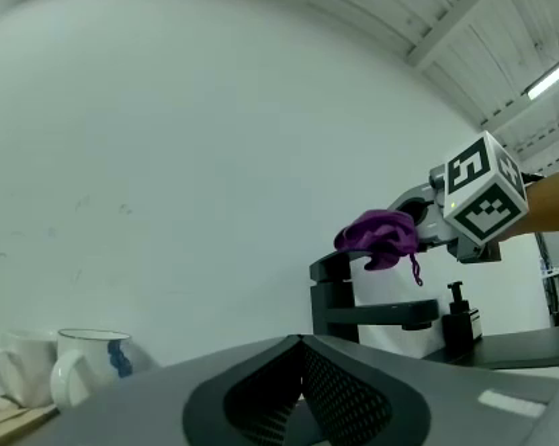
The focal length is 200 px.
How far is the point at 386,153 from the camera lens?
20.36 inches

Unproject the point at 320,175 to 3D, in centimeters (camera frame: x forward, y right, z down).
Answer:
(38.7, 7.9, -9.4)

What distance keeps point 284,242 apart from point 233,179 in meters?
0.129

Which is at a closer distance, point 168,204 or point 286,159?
point 168,204

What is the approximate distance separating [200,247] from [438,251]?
546 millimetres

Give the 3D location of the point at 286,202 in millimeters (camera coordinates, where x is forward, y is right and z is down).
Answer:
(336, 12, -35)

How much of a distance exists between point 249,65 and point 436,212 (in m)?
0.574

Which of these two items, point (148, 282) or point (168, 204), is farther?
point (168, 204)

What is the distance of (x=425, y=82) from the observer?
132.2cm

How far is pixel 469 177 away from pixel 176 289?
1.121 feet

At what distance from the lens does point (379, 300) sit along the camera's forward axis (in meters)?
0.315

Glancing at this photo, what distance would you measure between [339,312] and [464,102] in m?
3.021

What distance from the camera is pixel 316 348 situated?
87 millimetres

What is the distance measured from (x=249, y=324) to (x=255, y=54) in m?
0.700

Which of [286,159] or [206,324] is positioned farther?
[286,159]

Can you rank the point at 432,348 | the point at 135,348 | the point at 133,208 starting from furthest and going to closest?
the point at 432,348, the point at 133,208, the point at 135,348

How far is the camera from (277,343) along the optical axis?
9.4cm

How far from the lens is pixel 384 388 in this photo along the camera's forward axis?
48 mm

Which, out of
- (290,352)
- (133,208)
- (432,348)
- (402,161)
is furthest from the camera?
(402,161)

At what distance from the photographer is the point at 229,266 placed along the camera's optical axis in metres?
0.264

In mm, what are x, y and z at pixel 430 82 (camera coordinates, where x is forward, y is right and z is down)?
(1460, 1423, -1417)

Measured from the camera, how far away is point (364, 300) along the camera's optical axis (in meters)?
0.305

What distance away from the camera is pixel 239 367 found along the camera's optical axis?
70 millimetres
